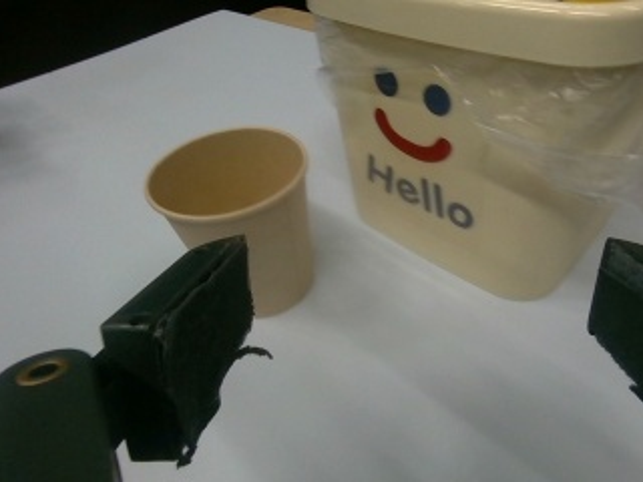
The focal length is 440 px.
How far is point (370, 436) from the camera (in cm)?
19.1
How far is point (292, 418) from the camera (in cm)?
19.8
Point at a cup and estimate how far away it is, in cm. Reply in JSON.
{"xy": [236, 215], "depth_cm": 17.7}
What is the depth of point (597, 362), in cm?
20.9
